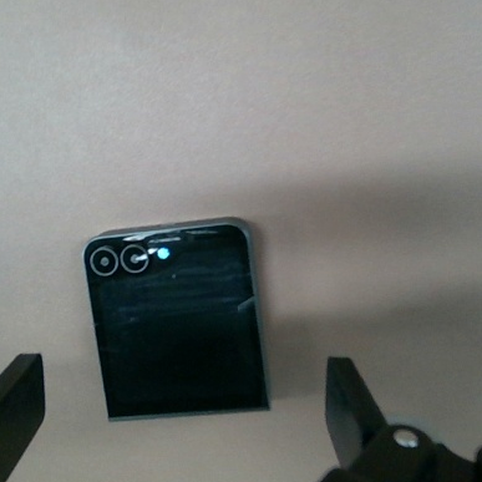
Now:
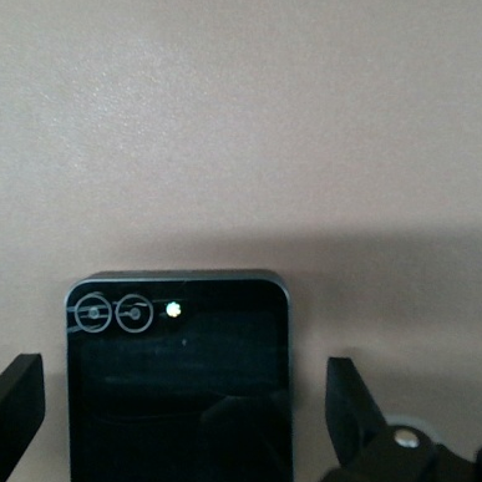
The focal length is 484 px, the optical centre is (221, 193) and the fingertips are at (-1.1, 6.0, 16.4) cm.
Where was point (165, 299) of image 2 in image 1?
[156, 246]
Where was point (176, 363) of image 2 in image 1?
[169, 291]
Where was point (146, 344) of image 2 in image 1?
[146, 280]
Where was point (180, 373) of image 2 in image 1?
[173, 299]
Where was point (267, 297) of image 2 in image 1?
[232, 237]
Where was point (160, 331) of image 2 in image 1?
[155, 270]
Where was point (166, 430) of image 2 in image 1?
[170, 343]
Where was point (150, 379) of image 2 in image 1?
[151, 305]
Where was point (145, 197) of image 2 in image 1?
[134, 170]
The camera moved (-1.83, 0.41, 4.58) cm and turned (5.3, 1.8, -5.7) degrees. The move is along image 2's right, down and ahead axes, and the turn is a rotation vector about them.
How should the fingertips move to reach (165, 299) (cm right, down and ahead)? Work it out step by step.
Match in image 1: (156, 246)
Lens distortion: small
With the camera's turn undone = (156, 246) rotated by (-5.3, -1.8, 5.7) degrees = (132, 285)
Disparity in x = 132 − 165 = -33 px
Pixels from centre = 132 − 221 = -89 px
Depth = (focal length × move right − pixels from centre × move ahead) ÷ disparity = (484 × (-1.83) − (-89) × 4.58) ÷ (-33) = (-885.72 − (-407.62)) ÷ (-33) = -478.1 ÷ (-33) = 14.5 cm
Right of the camera = (x − centre x) × depth ÷ focal length = (165 − 221) × 14.5 ÷ 484 = -1.7 cm
Down from the camera = (y − centre y) × depth ÷ focal length = (299 − 193) × 14.5 ÷ 484 = 3.2 cm
From the fingertips = (right, down, depth) − fingertips = (-1.7, 3.2, 14.5) − (-1.1, 6.0, 16.4) = (-0.6, -2.8, -1.9) cm
Is that point where the fingertips would close? no
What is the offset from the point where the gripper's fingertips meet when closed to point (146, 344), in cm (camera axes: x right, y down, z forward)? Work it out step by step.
Match in image 1: (146, 280)
Lens distortion: small
With the camera's turn undone = (146, 280) rotated by (-5.3, -1.8, 5.7) degrees = (118, 319)
Disparity in x = 118 − 146 = -28 px
Pixels from centre = 118 − 221 = -103 px
Depth = (focal length × move right − pixels from centre × move ahead) ÷ disparity = (484 × (-1.83) − (-103) × 4.58) ÷ (-28) = (-885.72 − (-471.74)) ÷ (-28) = -413.98 ÷ (-28) = 14.8 cm
Right of the camera = (x − centre x) × depth ÷ focal length = (146 − 221) × 14.8 ÷ 484 = -2.3 cm
Down from the camera = (y − centre y) × depth ÷ focal length = (344 − 193) × 14.8 ÷ 484 = 4.6 cm
From the fingertips = (right, down, depth) − fingertips = (-2.3, 4.6, 14.8) − (-1.1, 6.0, 16.4) = (-1.2, -1.4, -1.6) cm
Is that point where the fingertips would close? maybe
